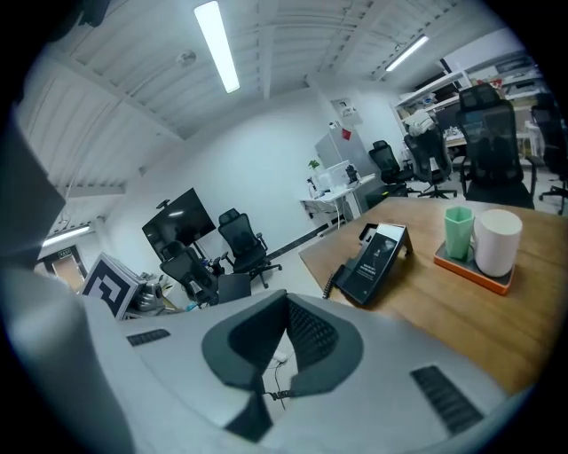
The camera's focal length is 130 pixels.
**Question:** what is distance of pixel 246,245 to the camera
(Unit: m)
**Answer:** 1.95

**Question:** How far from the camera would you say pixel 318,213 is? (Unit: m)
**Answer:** 2.24

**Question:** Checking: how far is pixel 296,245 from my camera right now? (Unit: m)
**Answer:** 2.29

